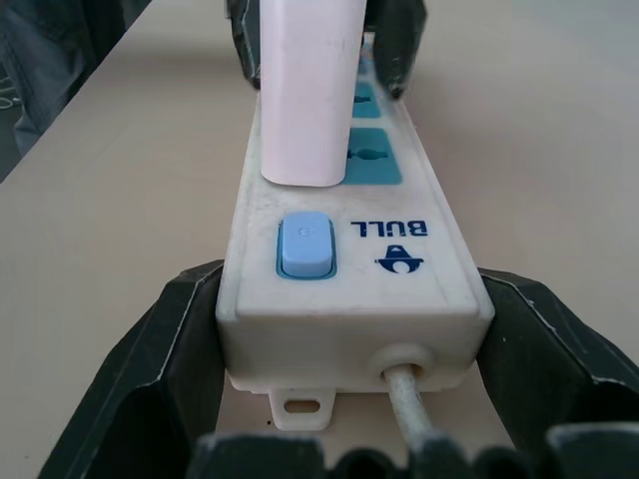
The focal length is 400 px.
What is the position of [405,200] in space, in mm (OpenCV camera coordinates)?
(24, -10, 101)

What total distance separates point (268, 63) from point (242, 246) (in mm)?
40

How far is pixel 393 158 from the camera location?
115 mm

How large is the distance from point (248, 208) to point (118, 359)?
0.153 feet

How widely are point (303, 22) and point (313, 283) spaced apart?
53 millimetres

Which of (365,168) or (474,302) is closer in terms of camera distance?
(474,302)

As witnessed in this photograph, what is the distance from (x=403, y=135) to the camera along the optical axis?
4.90 inches

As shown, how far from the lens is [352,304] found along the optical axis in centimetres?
7.8

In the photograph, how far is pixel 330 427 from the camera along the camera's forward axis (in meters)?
0.103

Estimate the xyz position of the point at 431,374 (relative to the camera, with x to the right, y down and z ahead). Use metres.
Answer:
(0.026, 0.030, 0.086)

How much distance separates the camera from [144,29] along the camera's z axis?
0.311 meters

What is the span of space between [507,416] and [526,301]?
21 millimetres

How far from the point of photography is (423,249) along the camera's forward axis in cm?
8.9

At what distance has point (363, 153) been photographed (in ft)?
0.388

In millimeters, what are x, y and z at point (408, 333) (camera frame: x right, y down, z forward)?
(19, 19, 79)

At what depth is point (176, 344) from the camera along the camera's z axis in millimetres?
63

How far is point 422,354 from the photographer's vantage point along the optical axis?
0.264 ft
